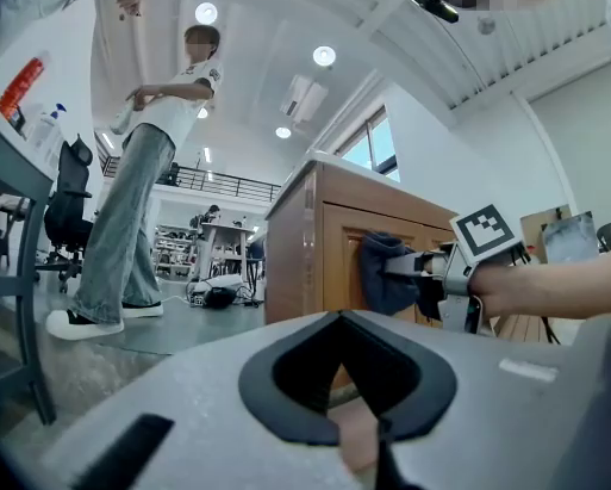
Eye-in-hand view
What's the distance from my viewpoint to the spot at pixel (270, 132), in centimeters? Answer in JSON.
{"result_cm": 644.5}
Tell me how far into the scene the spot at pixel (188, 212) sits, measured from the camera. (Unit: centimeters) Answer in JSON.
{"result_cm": 590.4}
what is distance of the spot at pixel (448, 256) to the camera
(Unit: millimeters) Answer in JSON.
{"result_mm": 182}
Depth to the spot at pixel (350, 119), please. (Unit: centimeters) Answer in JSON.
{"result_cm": 443.3}
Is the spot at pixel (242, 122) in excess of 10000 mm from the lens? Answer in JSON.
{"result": false}
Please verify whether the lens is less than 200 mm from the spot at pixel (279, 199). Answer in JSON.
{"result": false}
